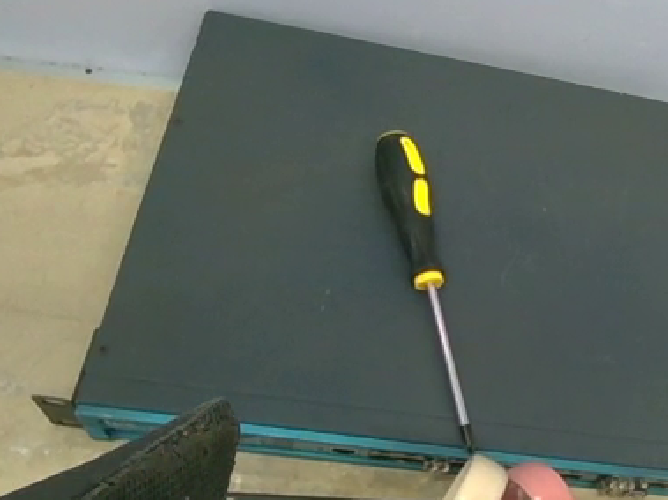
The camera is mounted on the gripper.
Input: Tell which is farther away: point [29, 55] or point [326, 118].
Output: Point [29, 55].
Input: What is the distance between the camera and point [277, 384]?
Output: Approx. 41.1 cm.
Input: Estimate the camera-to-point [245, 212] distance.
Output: Approx. 46.6 cm.
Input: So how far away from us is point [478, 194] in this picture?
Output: Approx. 48.2 cm.
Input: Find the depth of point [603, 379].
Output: Approx. 41.9 cm.
